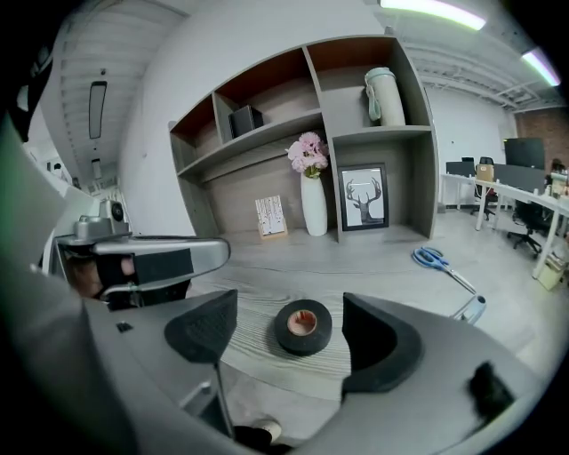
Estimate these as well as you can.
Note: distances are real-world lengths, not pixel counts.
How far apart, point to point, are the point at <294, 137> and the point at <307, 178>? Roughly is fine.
roughly 15 cm
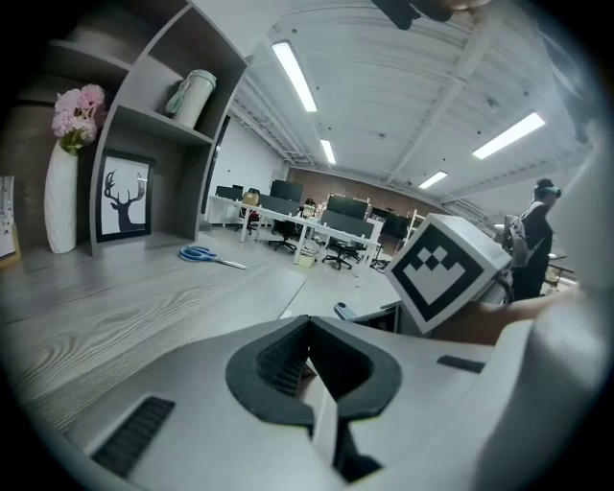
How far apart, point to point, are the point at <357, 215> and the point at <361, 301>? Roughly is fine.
roughly 124 cm
